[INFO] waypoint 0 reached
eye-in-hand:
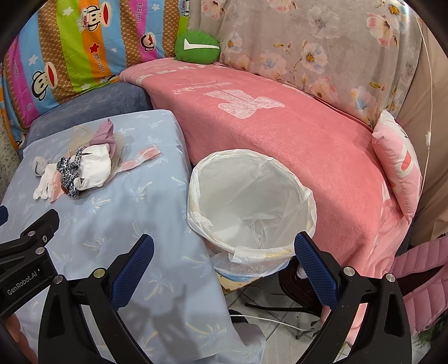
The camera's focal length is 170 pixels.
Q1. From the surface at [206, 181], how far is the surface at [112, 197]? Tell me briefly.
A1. approx 0.201 m

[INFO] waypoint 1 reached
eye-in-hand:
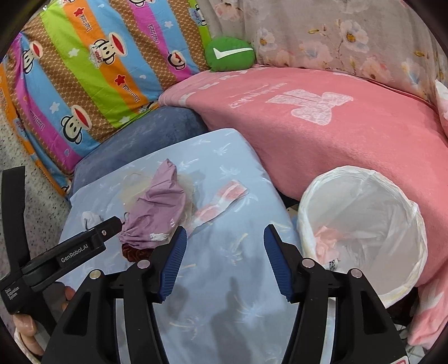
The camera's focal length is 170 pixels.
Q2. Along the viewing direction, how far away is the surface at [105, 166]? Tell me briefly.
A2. Roughly 0.603 m from the viewpoint.

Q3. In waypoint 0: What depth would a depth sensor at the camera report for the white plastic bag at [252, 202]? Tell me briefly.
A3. Approximately 0.480 m.

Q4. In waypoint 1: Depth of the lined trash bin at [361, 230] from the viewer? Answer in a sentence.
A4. Its depth is about 0.314 m.

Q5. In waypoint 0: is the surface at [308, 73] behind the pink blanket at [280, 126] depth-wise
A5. yep

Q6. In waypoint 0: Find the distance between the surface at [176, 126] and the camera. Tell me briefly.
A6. 0.488 m or so.

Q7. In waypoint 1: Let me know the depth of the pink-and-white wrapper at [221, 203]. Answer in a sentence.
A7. The camera is 0.297 m from the pink-and-white wrapper at [221, 203].

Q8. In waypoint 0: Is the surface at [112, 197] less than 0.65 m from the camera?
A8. yep

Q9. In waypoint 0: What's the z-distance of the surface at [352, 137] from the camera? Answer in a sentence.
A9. The camera is 0.524 m from the surface at [352, 137].

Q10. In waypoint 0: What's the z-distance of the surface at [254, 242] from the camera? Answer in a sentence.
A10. It's roughly 0.510 m from the lens.

